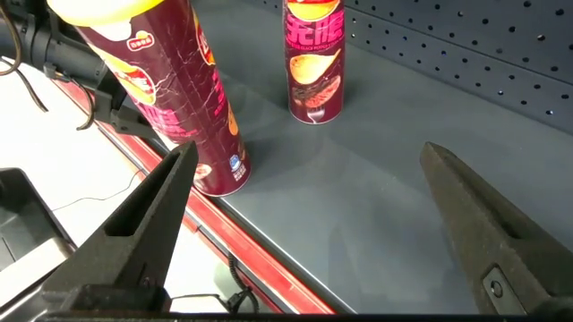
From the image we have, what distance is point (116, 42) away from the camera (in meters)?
0.138

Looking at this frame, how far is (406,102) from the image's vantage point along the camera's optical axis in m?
0.356

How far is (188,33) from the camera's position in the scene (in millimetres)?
157

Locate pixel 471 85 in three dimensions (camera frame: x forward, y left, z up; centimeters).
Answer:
(35.1, -22.5, 9.3)

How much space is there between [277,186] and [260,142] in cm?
6.3

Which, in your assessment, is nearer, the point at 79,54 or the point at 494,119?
the point at 79,54

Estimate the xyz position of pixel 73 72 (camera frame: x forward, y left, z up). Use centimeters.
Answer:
(27.4, 19.6, 8.4)

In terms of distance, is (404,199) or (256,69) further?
(256,69)

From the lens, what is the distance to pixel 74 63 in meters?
0.269

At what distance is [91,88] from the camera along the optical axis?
286 mm

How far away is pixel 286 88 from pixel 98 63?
0.210 metres

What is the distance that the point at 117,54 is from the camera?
14.5 centimetres

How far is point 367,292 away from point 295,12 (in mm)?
233

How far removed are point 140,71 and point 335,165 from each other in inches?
8.34

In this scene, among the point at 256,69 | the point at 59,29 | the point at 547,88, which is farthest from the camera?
the point at 256,69

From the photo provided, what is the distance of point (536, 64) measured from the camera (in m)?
0.294

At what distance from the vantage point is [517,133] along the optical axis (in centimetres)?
32.2

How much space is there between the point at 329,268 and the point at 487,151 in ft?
0.696

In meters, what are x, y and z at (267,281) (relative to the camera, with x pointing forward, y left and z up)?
(0.280, 0.016, -0.113)

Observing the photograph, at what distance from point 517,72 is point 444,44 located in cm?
7.9

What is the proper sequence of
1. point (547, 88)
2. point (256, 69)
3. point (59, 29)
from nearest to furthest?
point (59, 29), point (547, 88), point (256, 69)

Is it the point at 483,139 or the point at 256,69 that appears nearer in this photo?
the point at 483,139

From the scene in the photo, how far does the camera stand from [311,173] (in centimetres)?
31.1
